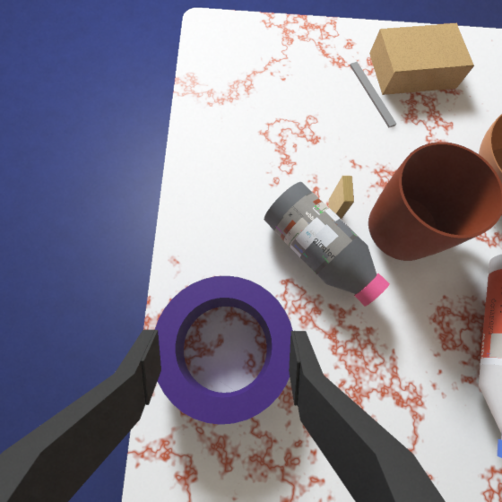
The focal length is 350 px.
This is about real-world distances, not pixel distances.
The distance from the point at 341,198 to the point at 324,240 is 4.7 cm.
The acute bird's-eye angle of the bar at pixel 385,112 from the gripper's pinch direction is 67°.
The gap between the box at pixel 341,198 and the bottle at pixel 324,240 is 0.4 cm.
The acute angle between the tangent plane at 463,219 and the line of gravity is 5°.
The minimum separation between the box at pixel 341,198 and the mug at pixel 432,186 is 2.6 cm.
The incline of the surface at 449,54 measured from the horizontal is 0°.
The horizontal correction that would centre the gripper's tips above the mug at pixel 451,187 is 22.0 cm.
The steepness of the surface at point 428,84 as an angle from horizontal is 90°.
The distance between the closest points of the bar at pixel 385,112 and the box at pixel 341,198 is 11.4 cm.
